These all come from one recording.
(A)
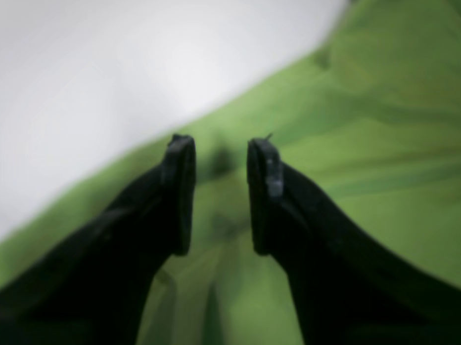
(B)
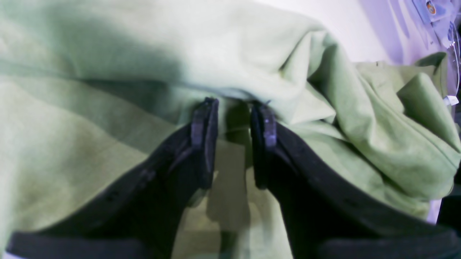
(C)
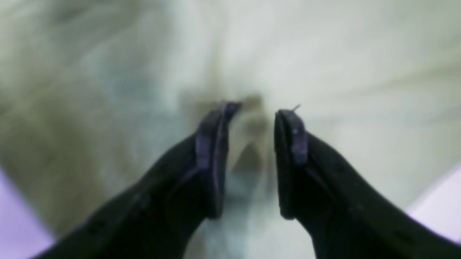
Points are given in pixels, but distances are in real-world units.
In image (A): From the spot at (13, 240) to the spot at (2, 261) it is 0.013 metres.
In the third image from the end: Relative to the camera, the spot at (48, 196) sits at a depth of 0.167 metres.
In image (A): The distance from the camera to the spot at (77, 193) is 0.169 metres.
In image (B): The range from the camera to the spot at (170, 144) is 0.081 metres.
